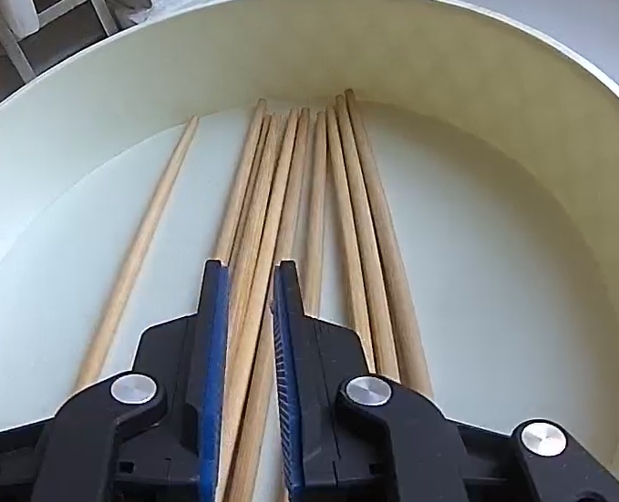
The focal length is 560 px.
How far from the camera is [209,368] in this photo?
0.294 feet

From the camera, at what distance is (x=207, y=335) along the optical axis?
0.318ft

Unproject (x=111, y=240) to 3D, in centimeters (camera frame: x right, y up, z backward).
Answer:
(-8.7, 0.3, -23.8)

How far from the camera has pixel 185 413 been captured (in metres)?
0.080

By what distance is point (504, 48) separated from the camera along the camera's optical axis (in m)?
0.198

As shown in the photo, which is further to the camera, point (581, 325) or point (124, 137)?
point (124, 137)

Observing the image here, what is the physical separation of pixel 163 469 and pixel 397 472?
0.030 meters

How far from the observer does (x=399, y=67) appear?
241 mm

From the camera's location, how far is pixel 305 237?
22.1 cm

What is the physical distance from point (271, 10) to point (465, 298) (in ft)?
0.504

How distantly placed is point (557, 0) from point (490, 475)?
35.7 cm

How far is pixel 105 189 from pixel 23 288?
0.064 meters

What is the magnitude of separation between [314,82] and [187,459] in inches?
8.70

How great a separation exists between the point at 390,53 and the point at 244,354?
0.144 meters

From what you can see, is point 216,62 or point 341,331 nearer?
point 341,331

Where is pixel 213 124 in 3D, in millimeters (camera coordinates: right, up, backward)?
(-48, 63, -272)

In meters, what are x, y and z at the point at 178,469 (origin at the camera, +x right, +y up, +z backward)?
(-0.017, -0.030, -0.071)

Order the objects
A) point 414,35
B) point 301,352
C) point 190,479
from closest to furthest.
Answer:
1. point 190,479
2. point 301,352
3. point 414,35

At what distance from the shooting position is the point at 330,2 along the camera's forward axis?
23.1 centimetres

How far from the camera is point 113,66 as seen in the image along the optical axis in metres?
0.244

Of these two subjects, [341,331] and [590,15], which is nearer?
[341,331]

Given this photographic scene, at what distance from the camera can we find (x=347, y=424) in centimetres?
8.0

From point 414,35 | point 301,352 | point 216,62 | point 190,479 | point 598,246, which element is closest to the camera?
point 190,479
